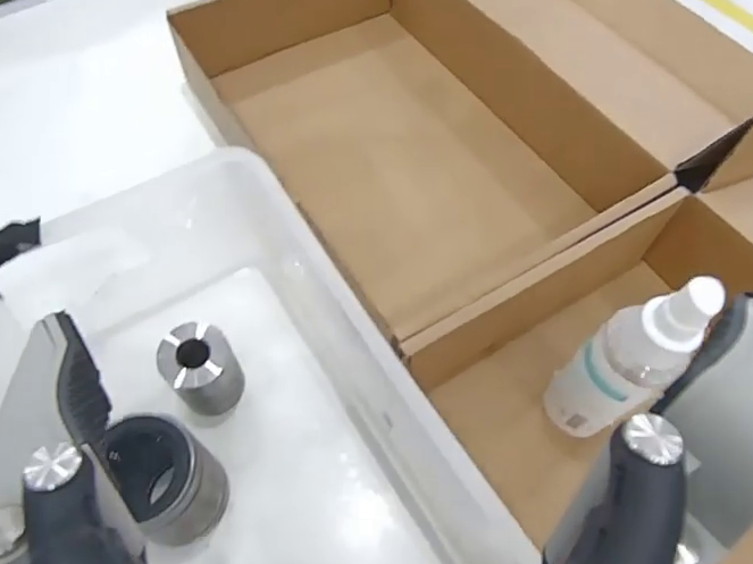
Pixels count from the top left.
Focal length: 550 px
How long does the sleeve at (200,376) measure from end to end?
It's 5.6 cm long.

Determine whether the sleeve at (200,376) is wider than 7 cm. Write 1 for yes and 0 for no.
0

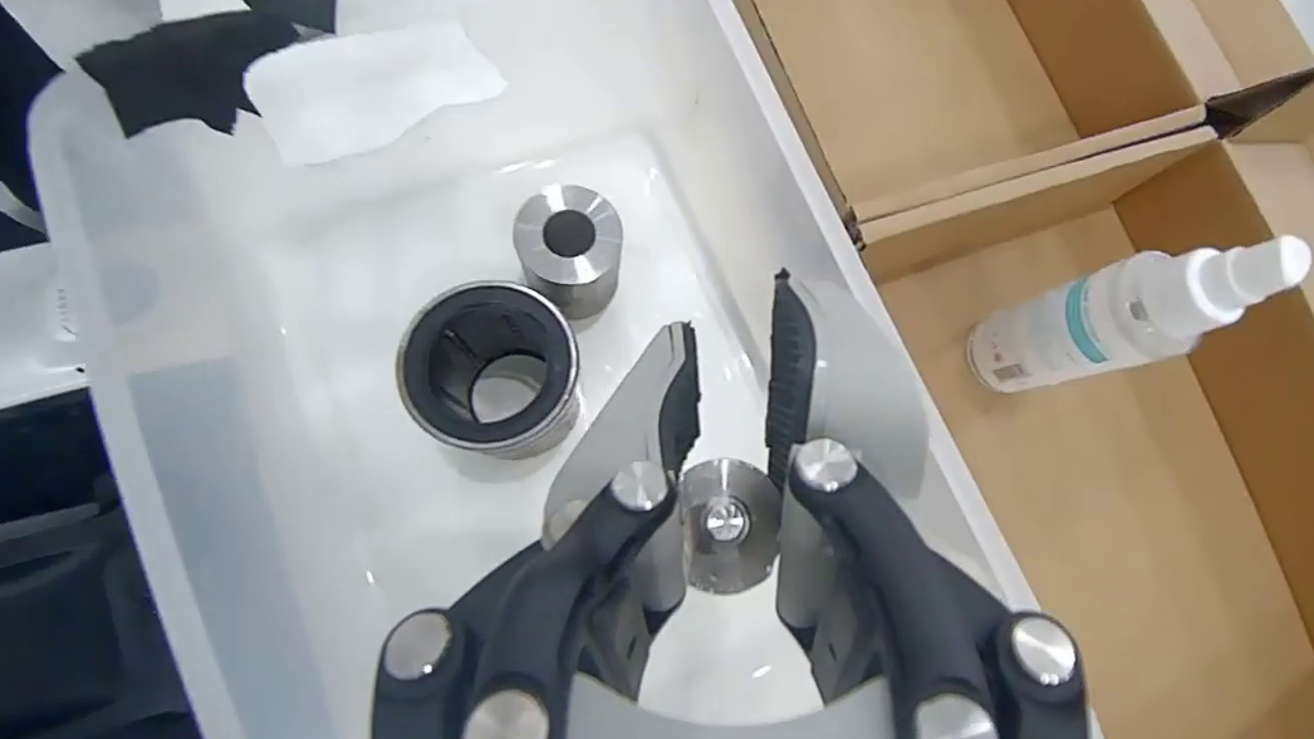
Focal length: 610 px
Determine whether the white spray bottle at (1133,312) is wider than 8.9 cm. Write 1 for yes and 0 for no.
0

